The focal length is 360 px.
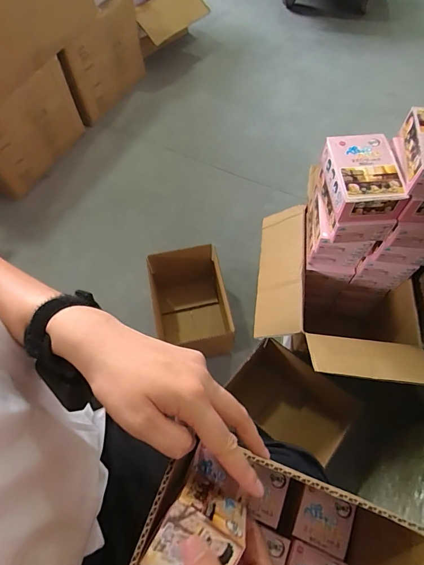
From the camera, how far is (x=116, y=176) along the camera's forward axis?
1.584 metres

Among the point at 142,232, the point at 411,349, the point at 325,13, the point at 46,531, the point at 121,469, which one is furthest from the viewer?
the point at 325,13

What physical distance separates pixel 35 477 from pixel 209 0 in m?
2.462

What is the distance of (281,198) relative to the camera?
143.7cm

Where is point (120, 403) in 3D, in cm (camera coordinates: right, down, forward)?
(-6.9, 9.1, 27.1)

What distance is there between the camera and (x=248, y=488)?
27.5 cm

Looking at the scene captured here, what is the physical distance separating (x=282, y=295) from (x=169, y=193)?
0.899 meters

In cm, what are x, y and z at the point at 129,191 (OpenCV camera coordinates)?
(-36.5, -40.0, 158.3)

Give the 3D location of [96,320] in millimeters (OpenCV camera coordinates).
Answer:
(-102, 34, 317)

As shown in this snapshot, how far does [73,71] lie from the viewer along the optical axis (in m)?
1.373

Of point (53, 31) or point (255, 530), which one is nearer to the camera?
point (255, 530)

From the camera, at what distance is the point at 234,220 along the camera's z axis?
1491mm

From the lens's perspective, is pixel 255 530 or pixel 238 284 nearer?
pixel 255 530

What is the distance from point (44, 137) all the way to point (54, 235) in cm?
37.5

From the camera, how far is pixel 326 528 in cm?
39.4

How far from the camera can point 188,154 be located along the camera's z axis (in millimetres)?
1561

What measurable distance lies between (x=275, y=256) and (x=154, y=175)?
34.66 inches

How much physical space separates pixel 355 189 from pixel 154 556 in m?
0.661

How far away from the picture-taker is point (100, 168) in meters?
1.566

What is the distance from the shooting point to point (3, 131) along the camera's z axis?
1.277 metres

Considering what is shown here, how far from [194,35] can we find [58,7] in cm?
89.2

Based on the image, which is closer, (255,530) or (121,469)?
(255,530)

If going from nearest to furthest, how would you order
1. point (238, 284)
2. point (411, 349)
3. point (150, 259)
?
point (411, 349), point (150, 259), point (238, 284)
